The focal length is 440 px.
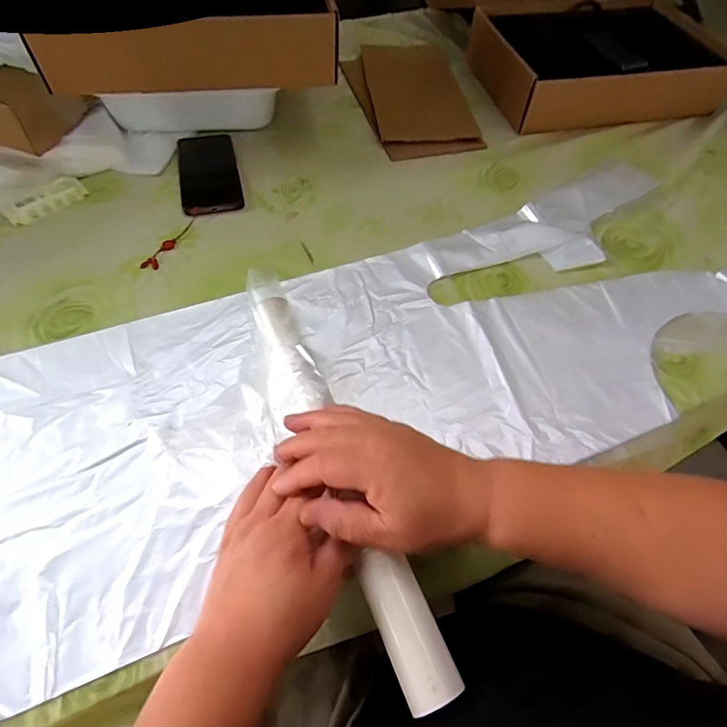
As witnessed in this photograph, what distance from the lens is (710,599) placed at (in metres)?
0.251

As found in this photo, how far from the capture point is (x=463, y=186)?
616 millimetres

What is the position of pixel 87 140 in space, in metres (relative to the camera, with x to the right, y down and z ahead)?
(-0.377, -0.305, 0.602)

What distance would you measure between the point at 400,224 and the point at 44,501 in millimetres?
476

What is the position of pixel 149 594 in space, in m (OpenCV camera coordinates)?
(-0.165, 0.179, 0.341)

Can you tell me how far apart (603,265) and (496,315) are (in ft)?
0.523

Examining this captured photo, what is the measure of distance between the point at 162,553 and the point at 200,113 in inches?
23.17

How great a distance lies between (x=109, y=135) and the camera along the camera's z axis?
24.29 inches

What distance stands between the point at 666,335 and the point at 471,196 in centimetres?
29.7

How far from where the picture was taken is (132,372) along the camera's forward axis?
0.439 m

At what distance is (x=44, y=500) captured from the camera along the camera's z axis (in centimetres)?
37.4

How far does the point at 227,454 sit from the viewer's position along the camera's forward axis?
1.305 ft

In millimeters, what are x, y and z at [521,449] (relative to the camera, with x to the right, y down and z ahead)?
(147, 80, 409)

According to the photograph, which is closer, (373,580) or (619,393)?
(373,580)

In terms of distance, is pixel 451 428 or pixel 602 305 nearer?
pixel 451 428

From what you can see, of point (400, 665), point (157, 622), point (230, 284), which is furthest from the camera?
point (230, 284)

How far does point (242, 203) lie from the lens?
22.79 inches

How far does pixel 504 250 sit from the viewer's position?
54.6 cm

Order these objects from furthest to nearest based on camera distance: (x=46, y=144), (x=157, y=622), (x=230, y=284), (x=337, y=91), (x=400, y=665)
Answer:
(x=337, y=91)
(x=46, y=144)
(x=230, y=284)
(x=157, y=622)
(x=400, y=665)

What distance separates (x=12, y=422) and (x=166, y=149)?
0.424 meters

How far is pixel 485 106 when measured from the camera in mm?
722

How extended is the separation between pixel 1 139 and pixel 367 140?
1.521 ft

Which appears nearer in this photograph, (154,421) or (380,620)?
(380,620)
